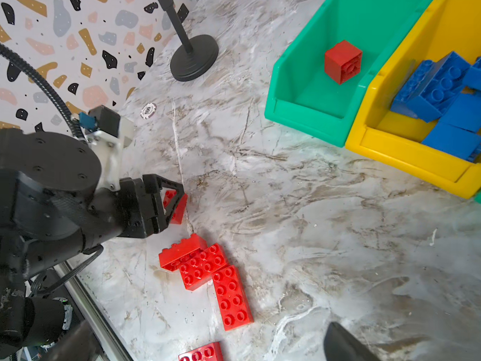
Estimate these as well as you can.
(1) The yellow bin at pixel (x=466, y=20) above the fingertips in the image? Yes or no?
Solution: Yes
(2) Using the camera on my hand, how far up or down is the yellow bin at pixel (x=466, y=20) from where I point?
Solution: Up 13.7 cm
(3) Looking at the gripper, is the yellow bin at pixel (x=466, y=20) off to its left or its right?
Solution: Right
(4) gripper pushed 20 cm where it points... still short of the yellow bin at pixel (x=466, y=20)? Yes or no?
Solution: Yes
